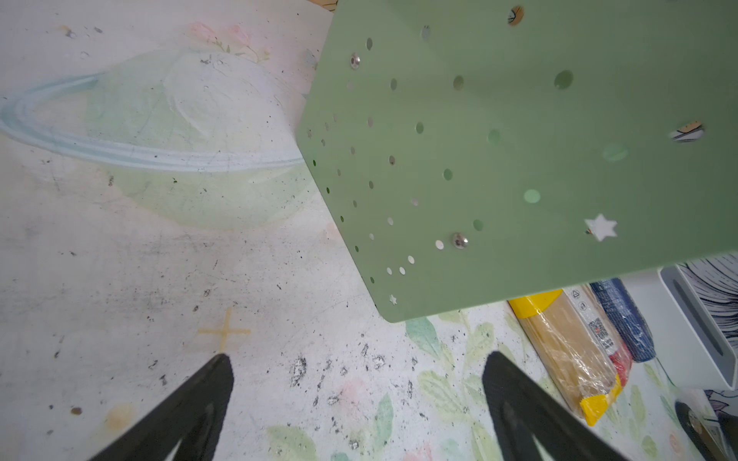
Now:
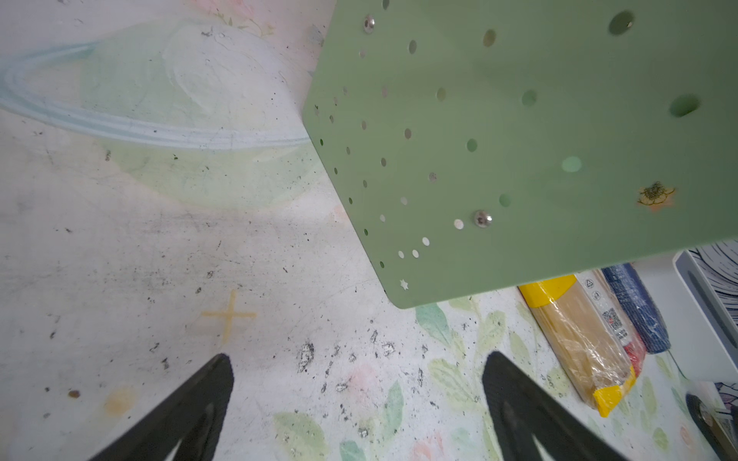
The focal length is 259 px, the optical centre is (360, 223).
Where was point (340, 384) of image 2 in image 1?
[331, 397]
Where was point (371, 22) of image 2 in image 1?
[357, 59]
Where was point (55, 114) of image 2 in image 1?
[62, 142]
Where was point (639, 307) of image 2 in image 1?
[624, 316]
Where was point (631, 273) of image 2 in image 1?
[616, 284]
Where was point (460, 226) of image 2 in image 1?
[441, 247]
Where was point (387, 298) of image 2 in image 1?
[377, 312]
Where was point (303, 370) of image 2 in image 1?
[296, 384]
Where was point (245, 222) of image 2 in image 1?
[241, 241]
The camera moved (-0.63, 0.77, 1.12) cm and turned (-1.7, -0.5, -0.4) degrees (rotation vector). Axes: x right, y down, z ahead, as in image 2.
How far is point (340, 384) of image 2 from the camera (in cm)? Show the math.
In image 1: (331, 397)
Lens distortion: small, but non-square pixels can throw off triangulation
Estimated depth: about 19.0 cm
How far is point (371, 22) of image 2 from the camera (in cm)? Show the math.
In image 1: (357, 59)
Lens distortion: small, but non-square pixels can throw off triangulation
Estimated depth: about 15.6 cm
